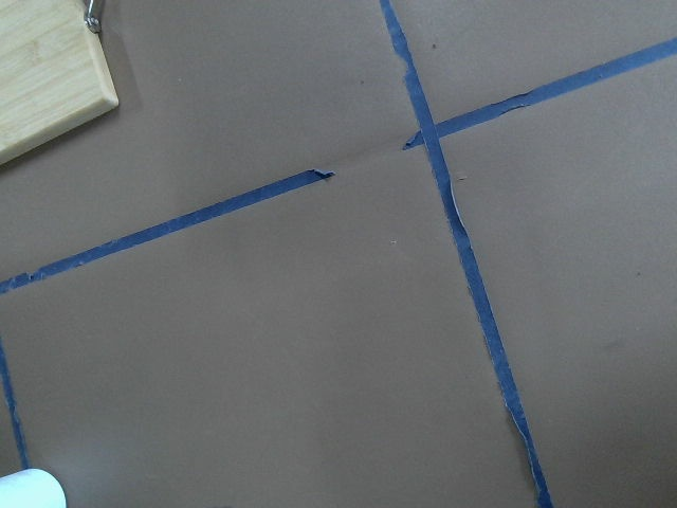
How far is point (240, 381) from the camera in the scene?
1.212 feet

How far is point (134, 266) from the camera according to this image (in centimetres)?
38.9

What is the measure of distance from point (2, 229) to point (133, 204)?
0.128 m

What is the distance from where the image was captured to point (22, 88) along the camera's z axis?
396 mm

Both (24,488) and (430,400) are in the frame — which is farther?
(24,488)

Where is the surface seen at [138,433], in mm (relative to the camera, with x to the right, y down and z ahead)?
(-160, 144, 388)

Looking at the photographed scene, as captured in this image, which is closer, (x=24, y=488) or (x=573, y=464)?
(x=573, y=464)

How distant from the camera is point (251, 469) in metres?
0.367

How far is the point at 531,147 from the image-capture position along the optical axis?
0.327 metres

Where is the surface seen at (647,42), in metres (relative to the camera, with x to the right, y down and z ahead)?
(0.198, -0.135, 0.312)

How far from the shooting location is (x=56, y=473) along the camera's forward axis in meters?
0.403

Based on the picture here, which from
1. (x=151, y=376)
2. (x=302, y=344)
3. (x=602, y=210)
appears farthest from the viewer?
(x=151, y=376)

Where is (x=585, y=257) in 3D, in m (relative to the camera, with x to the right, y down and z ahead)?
(0.160, 0.003, 0.319)

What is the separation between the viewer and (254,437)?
1.203 feet

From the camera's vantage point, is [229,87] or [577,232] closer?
[577,232]

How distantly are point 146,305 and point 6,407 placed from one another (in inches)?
6.36

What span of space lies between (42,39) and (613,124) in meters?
0.433

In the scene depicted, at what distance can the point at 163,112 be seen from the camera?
386 millimetres

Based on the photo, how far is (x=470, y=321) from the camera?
1.096 ft

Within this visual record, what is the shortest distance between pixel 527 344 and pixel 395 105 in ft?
0.616

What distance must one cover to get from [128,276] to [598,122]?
1.181 feet

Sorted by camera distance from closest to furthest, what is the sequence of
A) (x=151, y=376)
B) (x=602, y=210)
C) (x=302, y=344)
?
(x=602, y=210) < (x=302, y=344) < (x=151, y=376)

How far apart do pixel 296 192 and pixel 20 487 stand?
308mm
